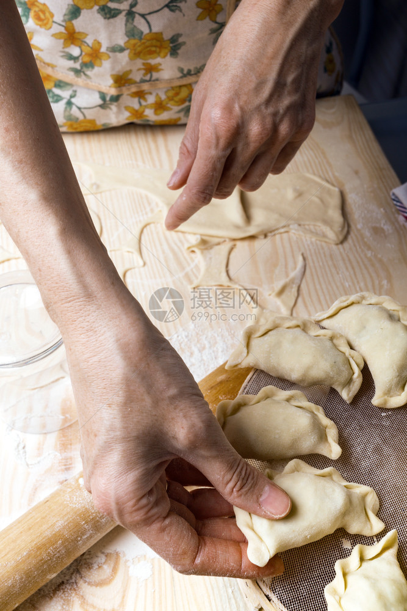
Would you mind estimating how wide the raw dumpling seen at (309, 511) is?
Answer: roughly 2.0 in
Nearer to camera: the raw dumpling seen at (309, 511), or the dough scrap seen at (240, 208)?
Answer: the raw dumpling
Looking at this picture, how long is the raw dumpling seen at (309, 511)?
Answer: roughly 3.3 in
